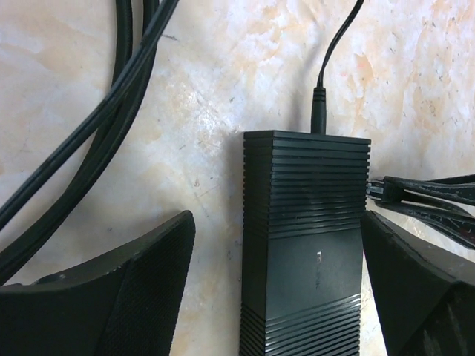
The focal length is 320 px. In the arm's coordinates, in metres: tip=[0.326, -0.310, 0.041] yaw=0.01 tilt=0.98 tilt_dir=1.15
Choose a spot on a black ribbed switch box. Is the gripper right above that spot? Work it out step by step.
Black ribbed switch box: pixel (306, 168)
Going straight down, the gripper lands at: (277, 219)
Offset right in the image: about 0.015 m
Offset up in the image: about 0.024 m
Image right, in the arm's axes = (cos(yaw), sin(yaw)) = (cos(0.01), sin(0.01)) = (1.000, 0.010)
Image up, in the arm's axes = (-sin(yaw), cos(yaw)) = (-0.010, 1.000)
Move = offset right * image right + offset up * image up = 0.015 * (1.000, 0.010) + 0.024 * (-0.010, 1.000) = (0.015, 0.024) m
New position = tip + move = (0.326, -0.310) + (0.015, 0.024) = (0.341, -0.286) m
Length of the move = sqrt(0.015^2 + 0.024^2) = 0.028 m
Lined up (within 0.02 m)? 0.028 >= 0.02, so no
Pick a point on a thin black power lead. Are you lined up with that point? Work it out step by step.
Thin black power lead: pixel (319, 99)
Going straight down, the gripper lands at: (277, 219)
Offset right in the image: about 0.033 m
Offset up in the image: about 0.062 m
Image right, in the arm's axes = (cos(yaw), sin(yaw)) = (cos(0.01), sin(0.01)) = (1.000, 0.010)
Image up, in the arm's axes = (-sin(yaw), cos(yaw)) = (-0.010, 1.000)
Move = offset right * image right + offset up * image up = 0.033 * (1.000, 0.010) + 0.062 * (-0.010, 1.000) = (0.032, 0.062) m
New position = tip + move = (0.326, -0.310) + (0.032, 0.062) = (0.358, -0.248) m
Length of the move = sqrt(0.032^2 + 0.062^2) = 0.070 m
Lined up (within 0.02 m)? 0.070 >= 0.02, so no
